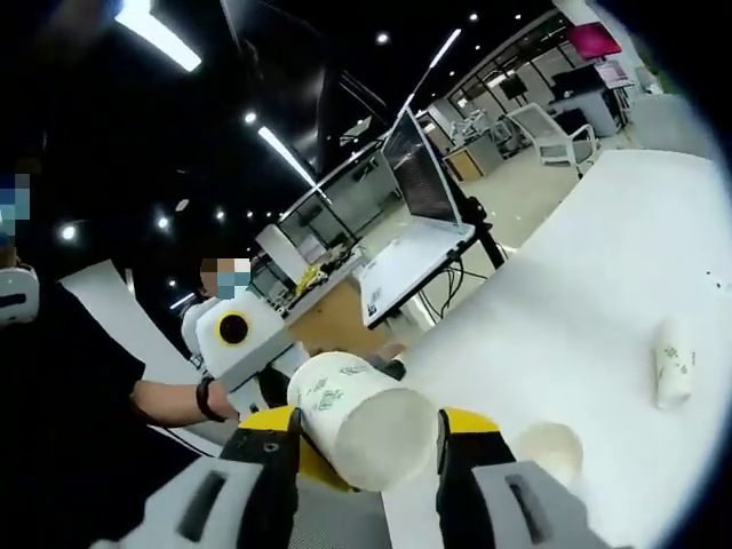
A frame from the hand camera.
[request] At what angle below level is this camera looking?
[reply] 15 degrees.
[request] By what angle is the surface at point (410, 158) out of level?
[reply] 75 degrees.
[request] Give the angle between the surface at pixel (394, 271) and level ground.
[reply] 3 degrees.
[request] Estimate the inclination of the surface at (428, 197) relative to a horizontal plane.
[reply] 76 degrees.
